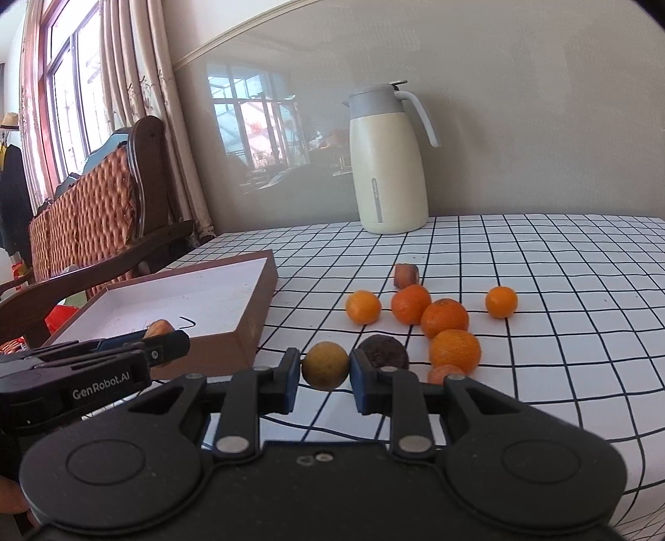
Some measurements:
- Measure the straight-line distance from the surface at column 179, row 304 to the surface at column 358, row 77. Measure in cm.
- Approximately 56.1 cm
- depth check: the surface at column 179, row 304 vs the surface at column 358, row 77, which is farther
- The surface at column 358, row 77
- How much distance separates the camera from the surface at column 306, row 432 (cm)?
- Approximately 19.5 cm
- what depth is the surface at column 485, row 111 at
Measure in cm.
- Approximately 48.3 cm
